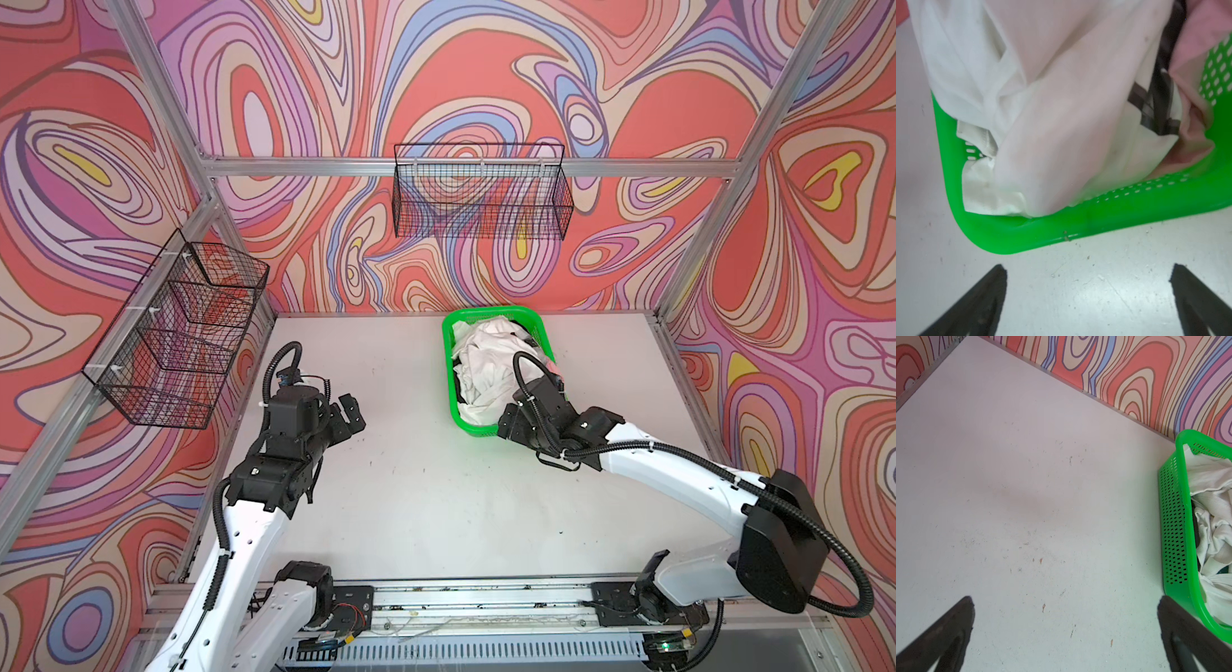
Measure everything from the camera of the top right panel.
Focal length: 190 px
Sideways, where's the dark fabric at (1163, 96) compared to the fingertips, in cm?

5.8 right

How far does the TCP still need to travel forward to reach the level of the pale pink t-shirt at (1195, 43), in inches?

3.1

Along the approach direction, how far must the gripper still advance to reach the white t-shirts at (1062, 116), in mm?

34

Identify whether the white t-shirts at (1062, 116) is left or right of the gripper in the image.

left

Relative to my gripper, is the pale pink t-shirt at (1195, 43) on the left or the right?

right

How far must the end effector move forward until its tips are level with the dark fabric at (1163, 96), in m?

0.082

